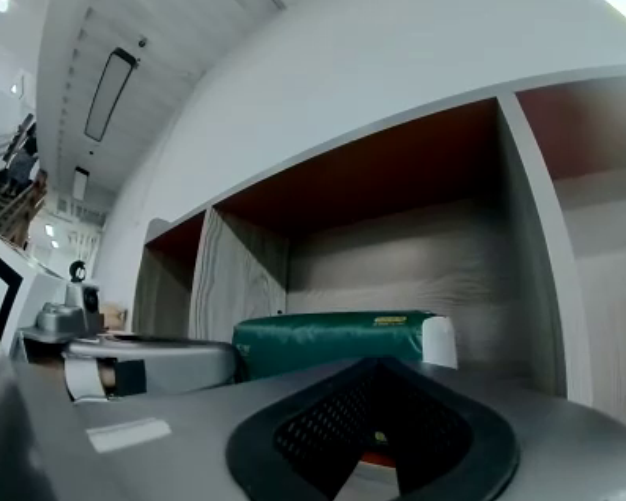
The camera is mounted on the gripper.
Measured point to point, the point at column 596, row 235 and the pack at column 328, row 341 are 25.3 centimetres apart.
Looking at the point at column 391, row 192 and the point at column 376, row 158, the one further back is the point at column 391, row 192.
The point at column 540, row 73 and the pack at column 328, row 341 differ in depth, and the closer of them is the pack at column 328, row 341.
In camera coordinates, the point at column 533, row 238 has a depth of 9.3 centimetres.
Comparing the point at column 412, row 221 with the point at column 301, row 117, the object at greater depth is the point at column 301, row 117.
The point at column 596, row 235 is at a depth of 11.6 centimetres.
